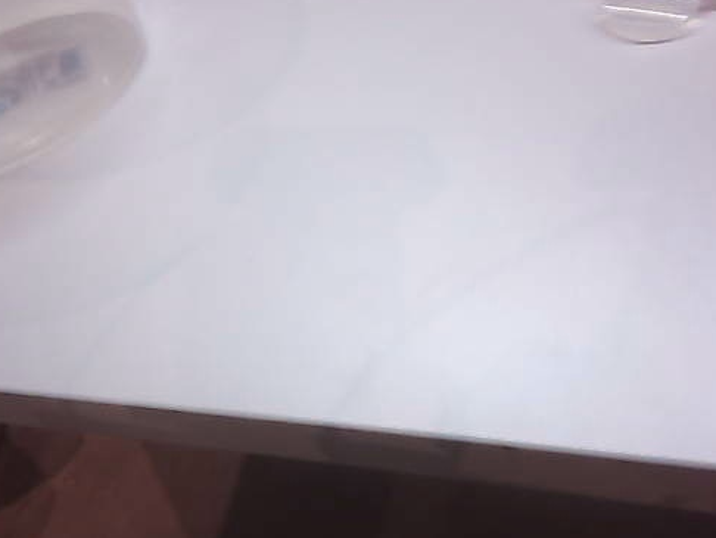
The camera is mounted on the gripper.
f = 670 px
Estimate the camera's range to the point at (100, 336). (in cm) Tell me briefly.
21.2 centimeters.
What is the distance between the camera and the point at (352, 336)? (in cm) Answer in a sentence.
It's roughly 19.0 centimeters from the lens.
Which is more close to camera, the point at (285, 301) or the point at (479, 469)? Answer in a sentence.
Pretty sure it's the point at (479, 469).
